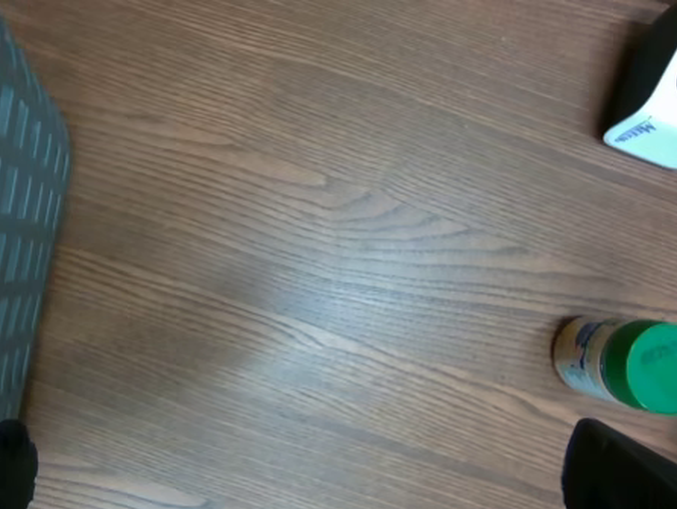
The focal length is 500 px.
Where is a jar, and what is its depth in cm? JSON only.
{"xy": [635, 363], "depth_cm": 34.2}
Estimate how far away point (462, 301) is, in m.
0.421
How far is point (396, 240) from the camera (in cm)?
41.8
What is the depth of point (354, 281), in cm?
41.4
